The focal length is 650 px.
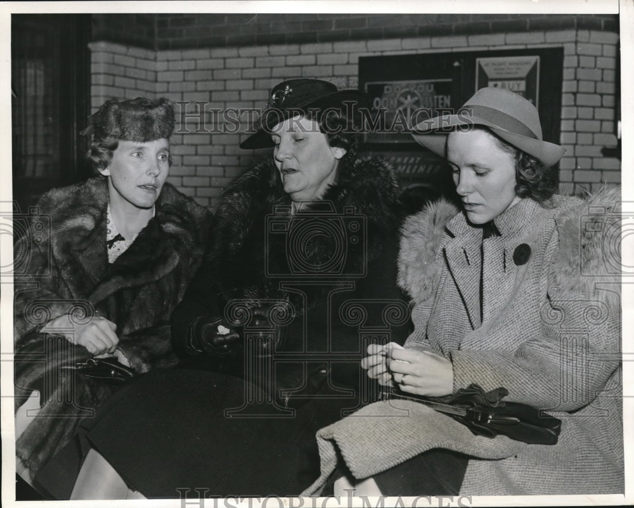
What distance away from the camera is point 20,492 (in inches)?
126

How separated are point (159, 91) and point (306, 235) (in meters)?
2.39

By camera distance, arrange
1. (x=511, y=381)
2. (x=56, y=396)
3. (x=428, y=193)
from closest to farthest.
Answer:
(x=511, y=381)
(x=56, y=396)
(x=428, y=193)

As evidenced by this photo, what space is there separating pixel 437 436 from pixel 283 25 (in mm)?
3222

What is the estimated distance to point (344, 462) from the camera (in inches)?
106

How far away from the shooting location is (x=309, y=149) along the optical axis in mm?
3395

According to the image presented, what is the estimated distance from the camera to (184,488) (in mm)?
2877

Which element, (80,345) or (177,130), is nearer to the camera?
(80,345)

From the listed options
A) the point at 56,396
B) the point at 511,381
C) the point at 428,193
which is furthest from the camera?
the point at 428,193

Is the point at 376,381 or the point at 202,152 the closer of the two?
the point at 376,381

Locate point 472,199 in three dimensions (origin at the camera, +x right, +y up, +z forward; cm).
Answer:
(70, 25, 296)

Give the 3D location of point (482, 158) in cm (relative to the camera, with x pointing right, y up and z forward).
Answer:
(74, 42, 290)

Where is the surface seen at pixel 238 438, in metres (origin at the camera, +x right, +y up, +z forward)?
(-0.36, -0.83, 2.95)

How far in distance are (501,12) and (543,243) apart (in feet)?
4.03

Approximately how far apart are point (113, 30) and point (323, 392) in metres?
3.29

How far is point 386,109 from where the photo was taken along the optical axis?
468 cm

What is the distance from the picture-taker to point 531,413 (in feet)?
8.82

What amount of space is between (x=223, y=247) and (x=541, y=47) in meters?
2.47

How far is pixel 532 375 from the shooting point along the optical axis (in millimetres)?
2686

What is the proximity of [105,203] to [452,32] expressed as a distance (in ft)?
8.30

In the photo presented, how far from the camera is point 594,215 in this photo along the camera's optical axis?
2.78 metres

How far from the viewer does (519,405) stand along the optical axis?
2695 millimetres

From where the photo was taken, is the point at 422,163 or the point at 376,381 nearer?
the point at 376,381
